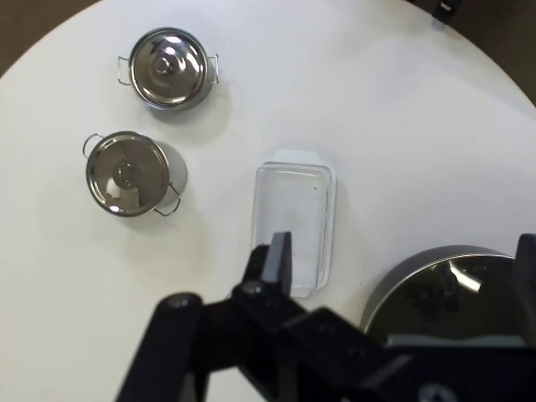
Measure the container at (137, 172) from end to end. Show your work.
Real span ≈ 9.6 cm
Edge pixels: (134, 131), (135, 215)
Span in the image = sqrt((135 - 134)^2 + (215 - 131)^2) = 84 px
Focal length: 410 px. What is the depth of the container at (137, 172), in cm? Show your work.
Depth = focal length * real span / span in the image = 410 * 9.6 / 84 = 46.9 cm
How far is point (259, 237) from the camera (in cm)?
52.6
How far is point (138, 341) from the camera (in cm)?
54.7
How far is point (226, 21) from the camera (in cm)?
52.3
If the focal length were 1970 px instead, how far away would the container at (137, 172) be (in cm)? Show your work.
Depth = focal length * real span / span in the image = 1970 * 9.6 / 84 = 225.1 cm
